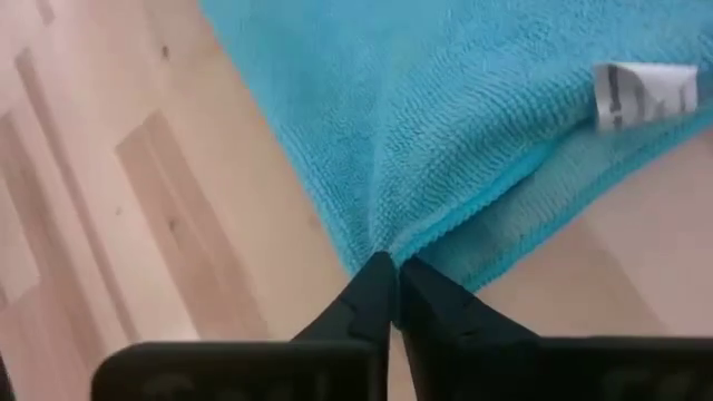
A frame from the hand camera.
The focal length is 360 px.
Which is the more faraway one, point (204, 169) or point (134, 364)?
A. point (134, 364)
B. point (204, 169)
Answer: B.
quick q: point (451, 137) farther from cam than point (171, 241)?
A. Yes
B. No
Answer: B.
From this vantage point, how far off is point (606, 105)?
A. 19.7 cm
B. 11.0 cm
Answer: B.
Range to point (75, 359)?
A. 20.3 cm
B. 10.8 cm
Answer: A.
the depth at point (355, 189)?
A. 19.9 cm
B. 14.0 cm
Answer: B.
how far between point (75, 359) and point (204, 169)
A. 13.6 cm
B. 7.9 cm
Answer: A.
How much distance lies between point (171, 241) and point (355, 189), point to point?
A. 11.0 cm
B. 24.1 cm
Answer: A.
